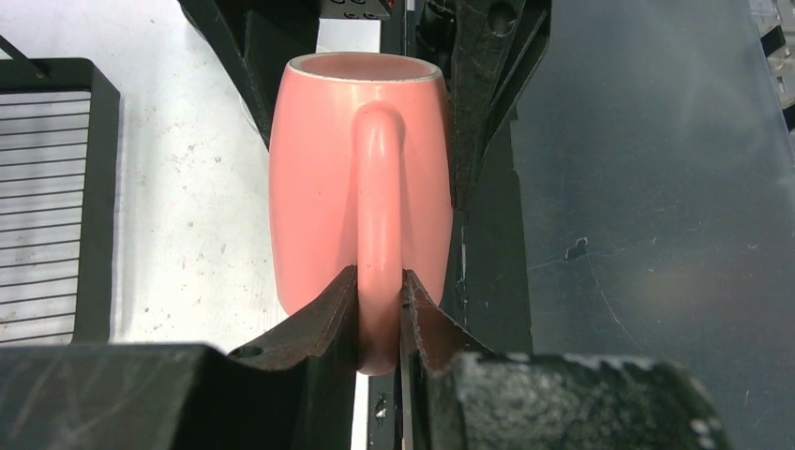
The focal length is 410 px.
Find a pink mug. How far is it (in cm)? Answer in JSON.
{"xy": [360, 178], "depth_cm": 12.6}
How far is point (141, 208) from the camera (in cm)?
42.7
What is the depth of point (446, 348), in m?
0.077
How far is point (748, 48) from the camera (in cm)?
57.2
